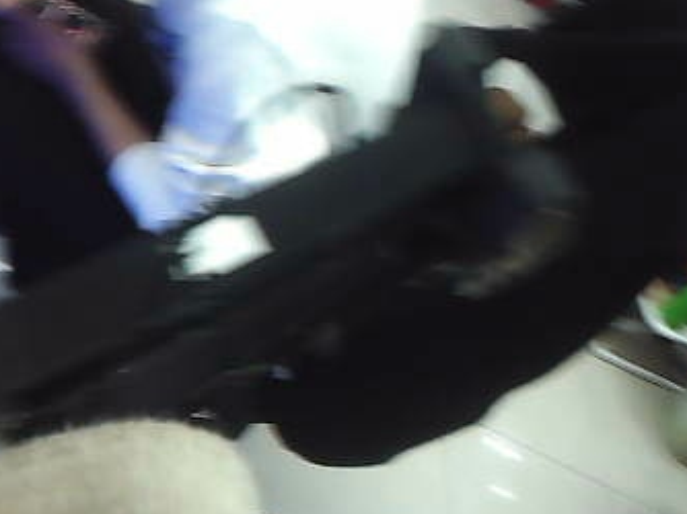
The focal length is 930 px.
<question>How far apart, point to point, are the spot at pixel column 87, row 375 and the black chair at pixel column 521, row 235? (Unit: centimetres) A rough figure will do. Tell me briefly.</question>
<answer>It's about 17 cm.</answer>
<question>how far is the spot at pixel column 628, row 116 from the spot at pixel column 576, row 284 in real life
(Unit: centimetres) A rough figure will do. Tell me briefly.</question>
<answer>Straight line: 23 cm.</answer>
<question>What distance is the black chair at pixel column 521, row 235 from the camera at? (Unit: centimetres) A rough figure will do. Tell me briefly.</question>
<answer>I'd estimate 37 cm.</answer>
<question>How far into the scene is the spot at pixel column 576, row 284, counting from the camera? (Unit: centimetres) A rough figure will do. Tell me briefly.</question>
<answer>I'd say 111 cm.</answer>
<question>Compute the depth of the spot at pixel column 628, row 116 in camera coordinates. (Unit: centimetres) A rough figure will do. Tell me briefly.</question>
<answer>Around 115 cm.</answer>
